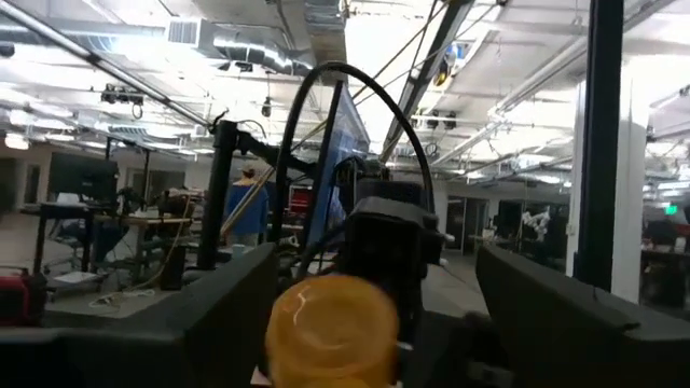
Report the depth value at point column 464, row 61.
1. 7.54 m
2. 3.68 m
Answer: 2
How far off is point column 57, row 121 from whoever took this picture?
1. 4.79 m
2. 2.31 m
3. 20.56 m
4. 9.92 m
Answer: 1
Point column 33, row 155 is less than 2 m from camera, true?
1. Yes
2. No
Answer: 2
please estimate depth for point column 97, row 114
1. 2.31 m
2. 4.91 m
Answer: 2
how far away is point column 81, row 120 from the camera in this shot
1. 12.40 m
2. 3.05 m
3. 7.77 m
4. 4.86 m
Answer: 4
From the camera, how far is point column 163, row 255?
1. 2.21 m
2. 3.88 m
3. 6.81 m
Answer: 2
